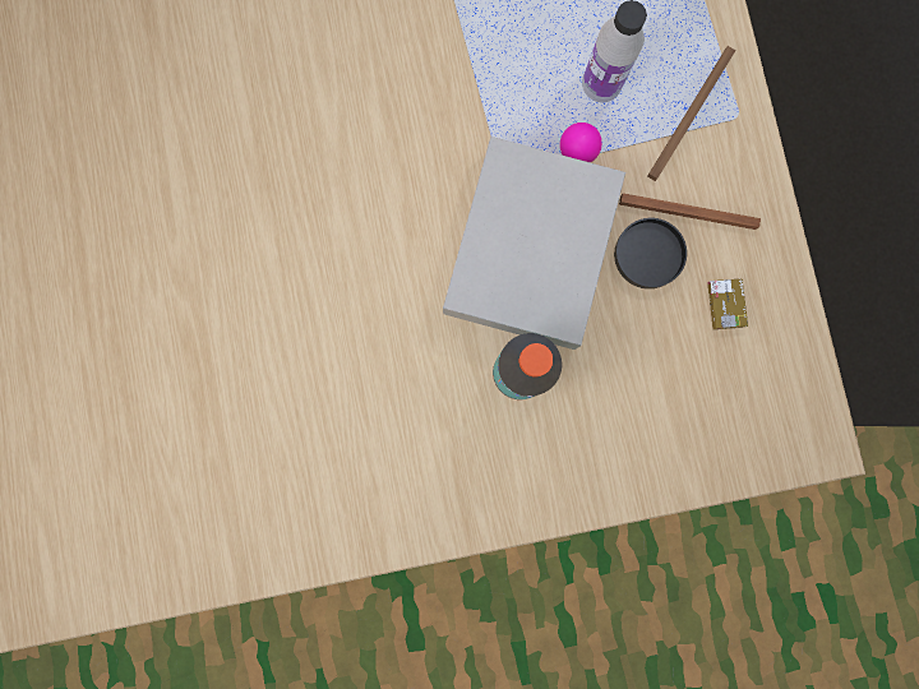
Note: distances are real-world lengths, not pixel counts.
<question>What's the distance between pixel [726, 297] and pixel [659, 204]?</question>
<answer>approx. 5.2 in</answer>
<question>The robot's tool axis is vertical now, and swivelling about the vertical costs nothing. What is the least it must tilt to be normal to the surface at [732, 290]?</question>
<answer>approx. 0°</answer>
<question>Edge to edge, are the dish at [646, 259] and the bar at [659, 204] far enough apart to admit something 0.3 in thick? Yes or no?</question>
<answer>yes</answer>
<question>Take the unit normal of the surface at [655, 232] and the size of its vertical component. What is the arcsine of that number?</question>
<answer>approx. 90°</answer>
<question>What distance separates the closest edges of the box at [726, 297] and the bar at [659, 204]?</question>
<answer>approx. 2.5 in</answer>
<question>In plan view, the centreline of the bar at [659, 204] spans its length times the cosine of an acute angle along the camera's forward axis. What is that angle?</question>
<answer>approx. 83°</answer>
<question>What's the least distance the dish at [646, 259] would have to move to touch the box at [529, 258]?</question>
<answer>approx. 0.6 in</answer>
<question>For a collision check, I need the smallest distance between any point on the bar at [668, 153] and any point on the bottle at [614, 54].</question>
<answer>approx. 3.1 in</answer>
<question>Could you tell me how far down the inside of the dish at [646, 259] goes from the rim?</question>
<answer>approx. 0.5 in</answer>
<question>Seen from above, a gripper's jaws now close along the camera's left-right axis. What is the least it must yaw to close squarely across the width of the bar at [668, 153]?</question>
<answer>approx. 28°</answer>
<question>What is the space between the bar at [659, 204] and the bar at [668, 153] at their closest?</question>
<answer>approx. 1.0 in</answer>
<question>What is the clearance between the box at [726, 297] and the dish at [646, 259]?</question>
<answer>approx. 1.4 in</answer>
